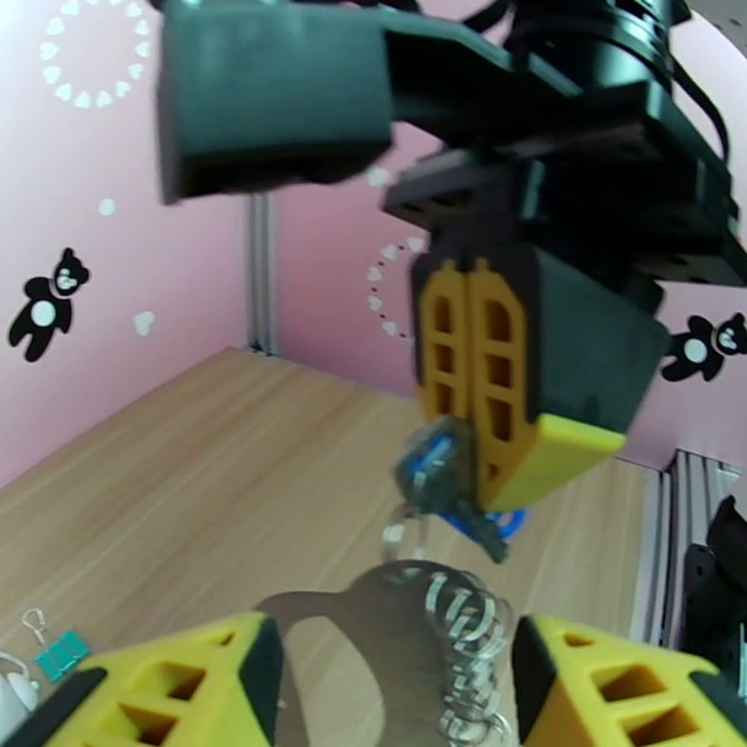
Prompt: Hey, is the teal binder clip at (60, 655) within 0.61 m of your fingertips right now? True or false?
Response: True

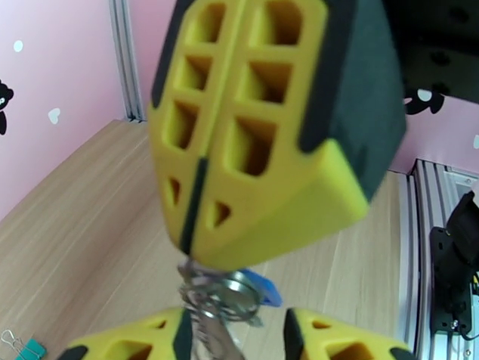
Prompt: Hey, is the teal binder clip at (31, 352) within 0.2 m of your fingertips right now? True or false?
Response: False

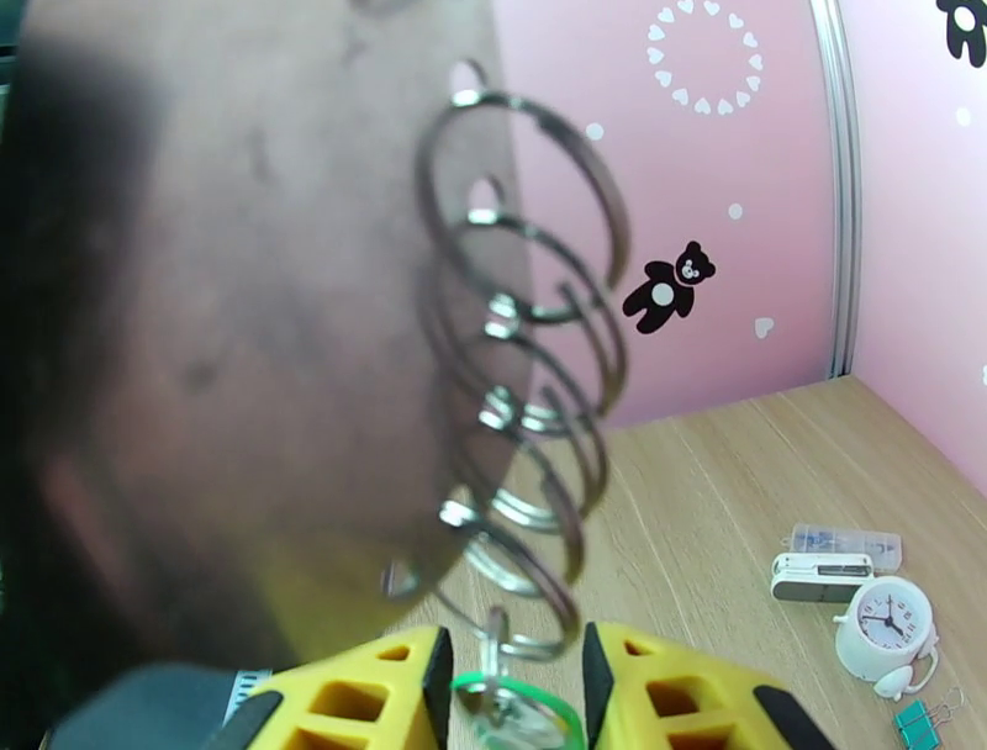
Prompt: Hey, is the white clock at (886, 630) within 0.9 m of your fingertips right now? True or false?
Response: True

